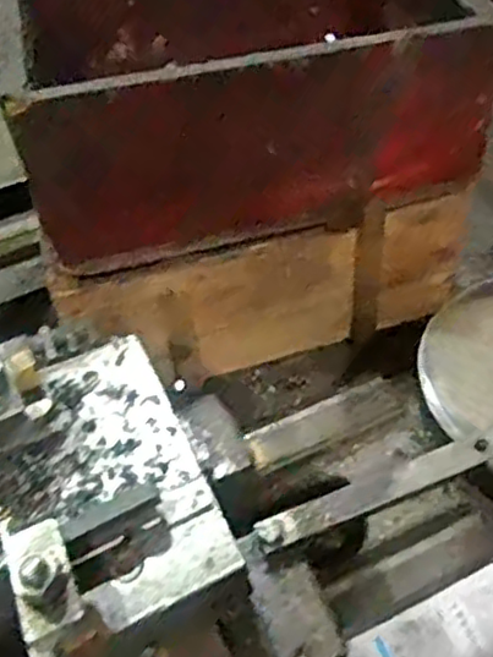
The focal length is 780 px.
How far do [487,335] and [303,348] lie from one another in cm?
20.2

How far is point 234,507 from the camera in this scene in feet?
1.84

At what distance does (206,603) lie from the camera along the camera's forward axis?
0.44 meters

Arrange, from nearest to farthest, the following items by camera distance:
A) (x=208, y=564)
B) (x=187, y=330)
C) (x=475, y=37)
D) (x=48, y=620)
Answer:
(x=48, y=620) → (x=208, y=564) → (x=475, y=37) → (x=187, y=330)

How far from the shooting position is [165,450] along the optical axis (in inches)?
18.39

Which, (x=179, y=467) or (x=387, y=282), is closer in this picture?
(x=179, y=467)

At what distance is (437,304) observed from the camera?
0.75 metres

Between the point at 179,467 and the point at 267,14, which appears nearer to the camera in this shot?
the point at 179,467

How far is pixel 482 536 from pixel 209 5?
504 millimetres

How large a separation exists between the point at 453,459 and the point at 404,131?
245mm

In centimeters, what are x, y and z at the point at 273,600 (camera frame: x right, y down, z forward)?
(1.6, 15.7, 46.3)

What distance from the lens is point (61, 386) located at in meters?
0.50

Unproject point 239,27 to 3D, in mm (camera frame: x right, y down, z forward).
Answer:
(-7, -282, 711)

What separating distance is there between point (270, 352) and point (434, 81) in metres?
0.29

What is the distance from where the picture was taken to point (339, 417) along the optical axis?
0.56 m

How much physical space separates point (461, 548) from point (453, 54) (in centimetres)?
33.4

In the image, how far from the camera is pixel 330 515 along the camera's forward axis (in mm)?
484

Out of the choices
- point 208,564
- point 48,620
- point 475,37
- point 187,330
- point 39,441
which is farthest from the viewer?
point 187,330

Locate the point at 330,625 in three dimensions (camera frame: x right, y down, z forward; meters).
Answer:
(0.048, 0.167, 0.451)

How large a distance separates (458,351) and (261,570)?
21.0 centimetres

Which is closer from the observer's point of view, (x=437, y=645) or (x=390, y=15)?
(x=437, y=645)

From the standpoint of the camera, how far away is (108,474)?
458 millimetres

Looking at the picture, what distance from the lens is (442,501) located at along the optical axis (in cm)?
52.8
